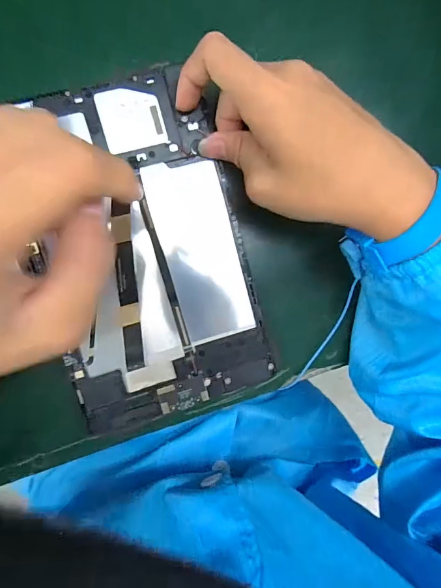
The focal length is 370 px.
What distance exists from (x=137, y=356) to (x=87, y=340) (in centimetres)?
3.8

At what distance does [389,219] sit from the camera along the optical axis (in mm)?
200

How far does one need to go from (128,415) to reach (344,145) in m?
0.238

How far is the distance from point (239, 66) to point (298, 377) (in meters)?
0.230

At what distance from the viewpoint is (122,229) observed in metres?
0.249

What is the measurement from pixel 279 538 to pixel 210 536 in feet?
0.162

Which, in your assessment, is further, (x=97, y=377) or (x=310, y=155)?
(x=97, y=377)

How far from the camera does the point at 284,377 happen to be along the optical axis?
31.2 cm

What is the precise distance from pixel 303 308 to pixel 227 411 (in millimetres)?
185

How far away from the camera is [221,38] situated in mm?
211

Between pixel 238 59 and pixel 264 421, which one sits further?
pixel 264 421

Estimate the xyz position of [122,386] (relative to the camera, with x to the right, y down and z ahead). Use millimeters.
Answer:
(-74, 70, 278)

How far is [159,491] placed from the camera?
1.036 feet

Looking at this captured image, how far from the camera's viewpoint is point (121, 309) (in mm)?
272

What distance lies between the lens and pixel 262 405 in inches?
18.45

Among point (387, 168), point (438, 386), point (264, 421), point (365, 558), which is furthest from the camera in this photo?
point (264, 421)

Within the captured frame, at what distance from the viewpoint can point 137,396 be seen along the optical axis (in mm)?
277

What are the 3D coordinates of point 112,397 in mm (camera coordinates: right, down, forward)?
(-81, 78, 277)

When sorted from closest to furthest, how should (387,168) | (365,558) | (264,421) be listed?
(387,168)
(365,558)
(264,421)

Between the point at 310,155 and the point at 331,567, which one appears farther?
the point at 331,567

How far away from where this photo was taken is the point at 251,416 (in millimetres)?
459

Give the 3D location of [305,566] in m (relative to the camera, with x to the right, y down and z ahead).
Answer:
(0.055, 0.175, 0.237)

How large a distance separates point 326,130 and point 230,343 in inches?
6.46
